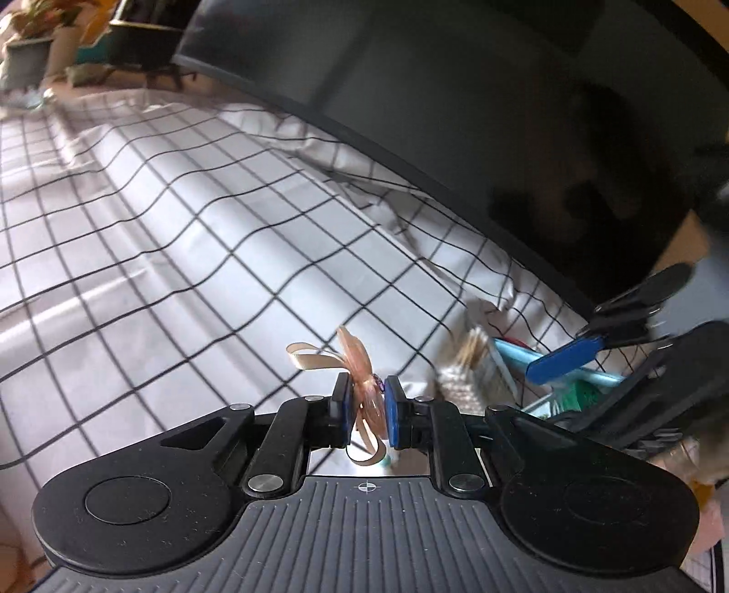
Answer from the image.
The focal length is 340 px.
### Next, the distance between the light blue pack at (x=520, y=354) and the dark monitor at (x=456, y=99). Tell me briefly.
The distance is about 25.8 cm.

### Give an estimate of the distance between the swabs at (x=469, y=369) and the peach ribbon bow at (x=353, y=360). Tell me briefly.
The distance is about 11.4 cm.

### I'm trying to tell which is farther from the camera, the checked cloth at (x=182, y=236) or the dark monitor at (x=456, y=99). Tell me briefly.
The dark monitor, by depth.

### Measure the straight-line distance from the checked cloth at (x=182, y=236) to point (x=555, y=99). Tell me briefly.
36.5 cm

